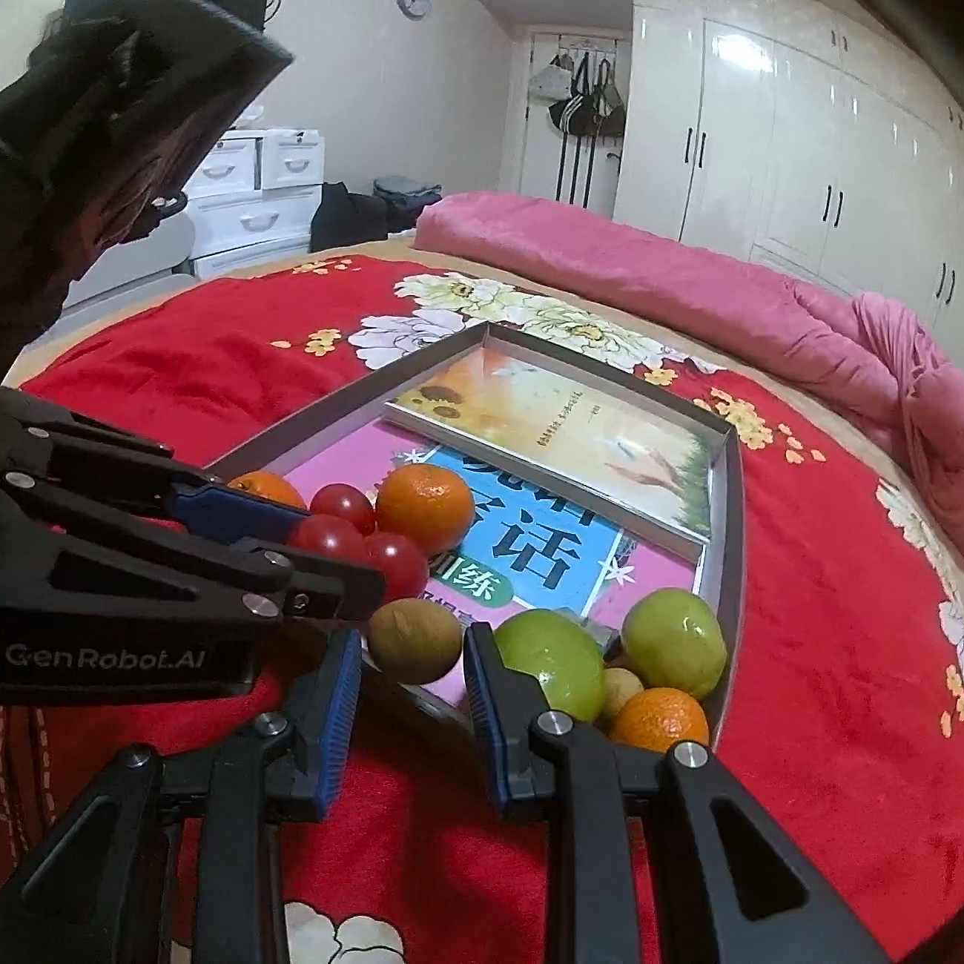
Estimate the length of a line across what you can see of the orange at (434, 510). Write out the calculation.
Physical span ≈ 4.0 cm
Edge pixels: (383, 482), (469, 530)
Span in the image = sqrt((469 - 383)^2 + (530 - 482)^2) = 98 px
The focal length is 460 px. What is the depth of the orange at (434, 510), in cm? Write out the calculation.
Depth = focal length * physical span / span in the image = 460 * 4.0 / 98 = 18.8 cm
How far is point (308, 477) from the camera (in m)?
0.231
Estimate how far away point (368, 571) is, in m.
0.133
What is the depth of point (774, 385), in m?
0.470
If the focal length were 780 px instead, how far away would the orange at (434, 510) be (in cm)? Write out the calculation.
Depth = focal length * physical span / span in the image = 780 * 4.0 / 98 = 31.8 cm
